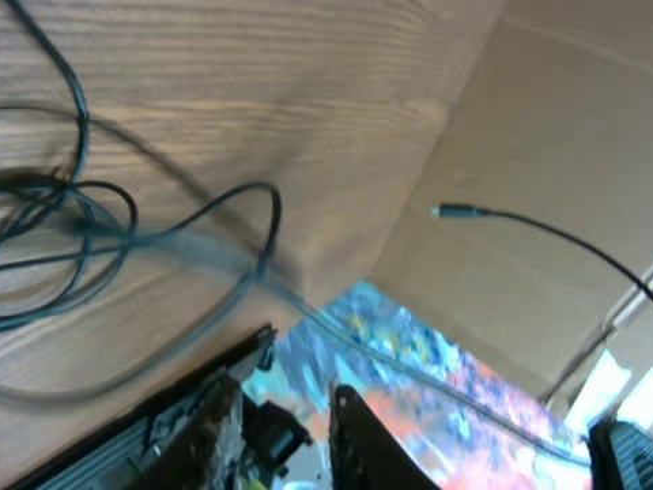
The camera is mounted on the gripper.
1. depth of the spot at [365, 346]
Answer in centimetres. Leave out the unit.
114.9
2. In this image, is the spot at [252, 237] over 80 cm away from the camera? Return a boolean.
False
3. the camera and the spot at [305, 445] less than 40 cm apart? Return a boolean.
False
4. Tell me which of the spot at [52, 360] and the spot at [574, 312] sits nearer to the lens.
spot at [52, 360]
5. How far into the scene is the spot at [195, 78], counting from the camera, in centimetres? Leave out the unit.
31.1
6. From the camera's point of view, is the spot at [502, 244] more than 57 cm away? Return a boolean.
True
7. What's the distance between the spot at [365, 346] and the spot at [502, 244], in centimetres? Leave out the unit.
44.1
